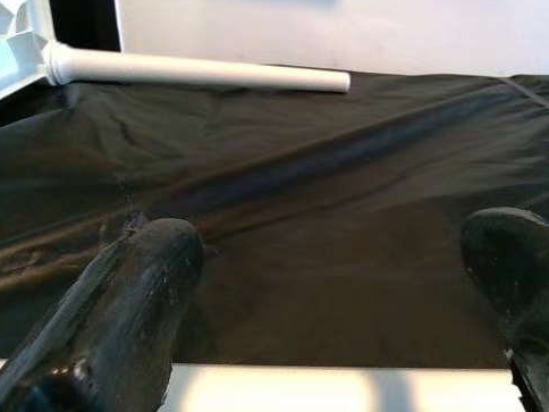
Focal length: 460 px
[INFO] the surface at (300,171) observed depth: 36.5 centimeters
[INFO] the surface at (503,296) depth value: 8.5 centimeters
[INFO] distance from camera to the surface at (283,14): 70.0 centimeters
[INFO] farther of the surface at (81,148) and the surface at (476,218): the surface at (81,148)
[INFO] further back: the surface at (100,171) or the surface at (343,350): the surface at (100,171)
